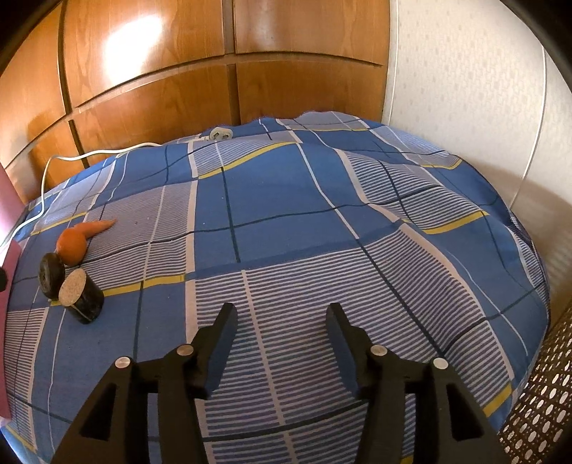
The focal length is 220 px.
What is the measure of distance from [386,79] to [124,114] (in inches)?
25.35

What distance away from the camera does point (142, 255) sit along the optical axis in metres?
0.162

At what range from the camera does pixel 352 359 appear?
0.071 metres

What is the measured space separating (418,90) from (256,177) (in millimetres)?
463

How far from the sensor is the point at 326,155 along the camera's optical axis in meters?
0.227

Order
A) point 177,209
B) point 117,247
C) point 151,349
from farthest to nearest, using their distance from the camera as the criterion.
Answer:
1. point 177,209
2. point 117,247
3. point 151,349

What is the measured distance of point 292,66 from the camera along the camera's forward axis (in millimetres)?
352

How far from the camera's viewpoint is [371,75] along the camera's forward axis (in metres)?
0.393

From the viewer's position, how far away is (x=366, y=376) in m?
0.063

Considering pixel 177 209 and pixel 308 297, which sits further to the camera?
pixel 177 209

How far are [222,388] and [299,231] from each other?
13.1cm

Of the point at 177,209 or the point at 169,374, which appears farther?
the point at 177,209

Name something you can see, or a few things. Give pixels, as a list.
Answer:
- wicker basket (536, 410)

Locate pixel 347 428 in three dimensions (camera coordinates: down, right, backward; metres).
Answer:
(0.085, 0.031, -0.075)

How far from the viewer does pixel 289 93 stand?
400 mm

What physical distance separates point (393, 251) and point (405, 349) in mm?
78

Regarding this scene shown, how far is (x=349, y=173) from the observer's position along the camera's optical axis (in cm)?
21.9

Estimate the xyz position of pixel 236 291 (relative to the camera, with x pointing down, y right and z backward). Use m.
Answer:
(0.028, -0.029, -0.139)
